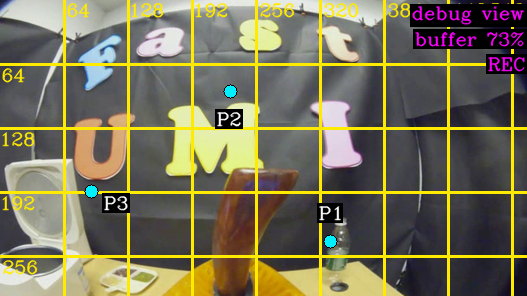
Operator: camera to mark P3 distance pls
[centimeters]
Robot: 60.1 centimetres
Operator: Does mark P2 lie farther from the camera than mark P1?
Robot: yes
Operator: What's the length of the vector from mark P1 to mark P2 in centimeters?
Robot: 71.9 centimetres
